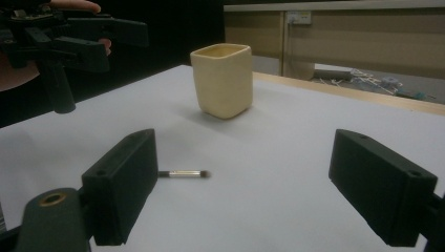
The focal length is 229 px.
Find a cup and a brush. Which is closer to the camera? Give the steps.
Cup: pixel (223, 79), depth ≈ 35.6 cm
Brush: pixel (184, 173), depth ≈ 29.4 cm
Comparison: 29.4 < 35.6
Closer: brush
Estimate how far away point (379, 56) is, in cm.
139.6
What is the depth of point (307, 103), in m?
0.422
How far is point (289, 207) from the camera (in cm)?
23.4
